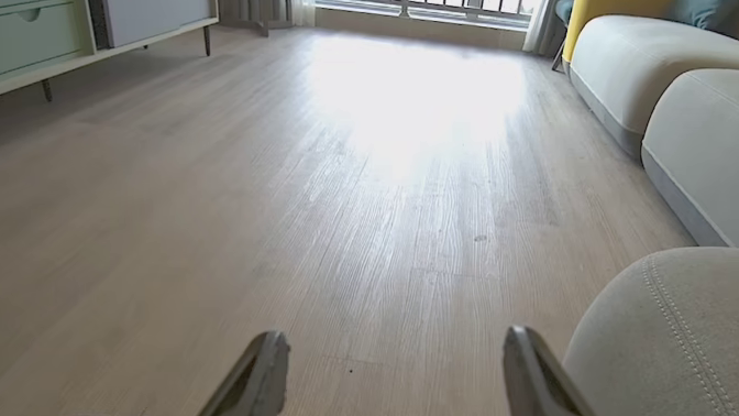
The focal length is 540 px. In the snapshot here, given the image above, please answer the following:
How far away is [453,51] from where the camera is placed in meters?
3.378

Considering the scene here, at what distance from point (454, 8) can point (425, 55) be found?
956mm

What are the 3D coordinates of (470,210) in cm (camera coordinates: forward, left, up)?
(135.9, -25.3, -0.9)

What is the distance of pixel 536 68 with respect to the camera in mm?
3089

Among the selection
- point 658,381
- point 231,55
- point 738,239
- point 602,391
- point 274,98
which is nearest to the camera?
point 658,381

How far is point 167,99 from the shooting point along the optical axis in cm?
204.3

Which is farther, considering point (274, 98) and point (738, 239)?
point (274, 98)

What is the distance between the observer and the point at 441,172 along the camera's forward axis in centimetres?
158.6

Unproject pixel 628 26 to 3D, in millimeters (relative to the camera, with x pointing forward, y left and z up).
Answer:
(2126, -1006, 701)

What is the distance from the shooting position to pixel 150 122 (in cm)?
180.1

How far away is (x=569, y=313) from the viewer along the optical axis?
986 mm

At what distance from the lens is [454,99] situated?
2339mm

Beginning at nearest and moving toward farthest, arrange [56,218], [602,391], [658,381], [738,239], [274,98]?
1. [658,381]
2. [602,391]
3. [738,239]
4. [56,218]
5. [274,98]

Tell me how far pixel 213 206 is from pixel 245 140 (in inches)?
18.64

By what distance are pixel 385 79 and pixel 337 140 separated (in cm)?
91.1

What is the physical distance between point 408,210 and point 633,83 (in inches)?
36.89

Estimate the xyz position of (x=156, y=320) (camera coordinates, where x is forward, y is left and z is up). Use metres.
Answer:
(0.902, 0.353, -0.189)

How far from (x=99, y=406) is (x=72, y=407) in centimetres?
3.7

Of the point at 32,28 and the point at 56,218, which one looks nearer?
the point at 56,218

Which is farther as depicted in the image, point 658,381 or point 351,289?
point 351,289

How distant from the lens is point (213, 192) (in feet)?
4.483

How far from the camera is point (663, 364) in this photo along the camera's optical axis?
0.382 m

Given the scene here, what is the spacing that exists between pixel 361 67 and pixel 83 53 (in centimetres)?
132.6
